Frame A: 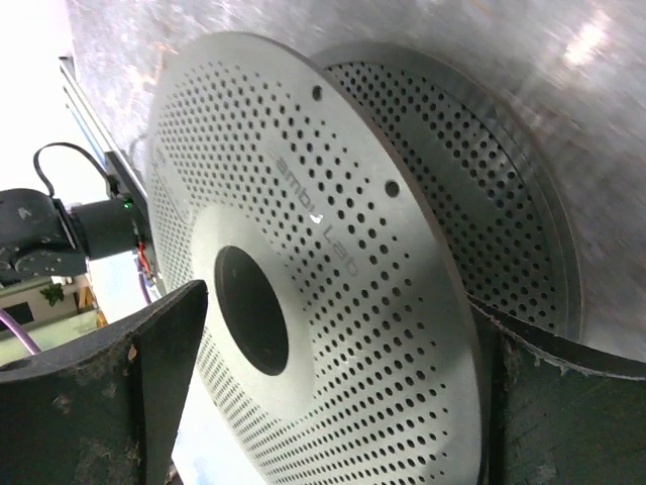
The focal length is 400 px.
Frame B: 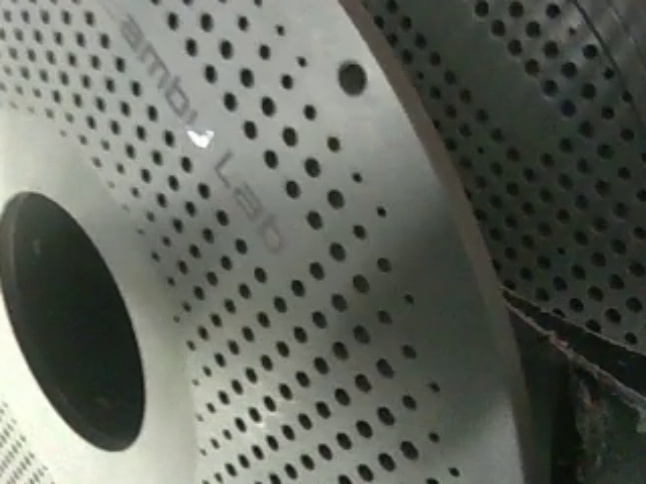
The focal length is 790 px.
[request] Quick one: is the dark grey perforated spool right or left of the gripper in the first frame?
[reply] right
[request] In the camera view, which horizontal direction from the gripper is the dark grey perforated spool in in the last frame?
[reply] right
